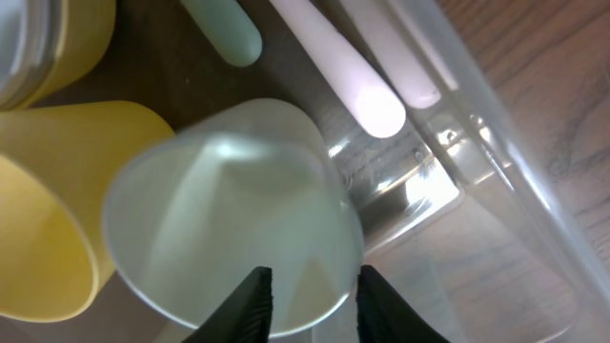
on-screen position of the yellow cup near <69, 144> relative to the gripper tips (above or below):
above
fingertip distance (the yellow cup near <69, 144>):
0.090 m
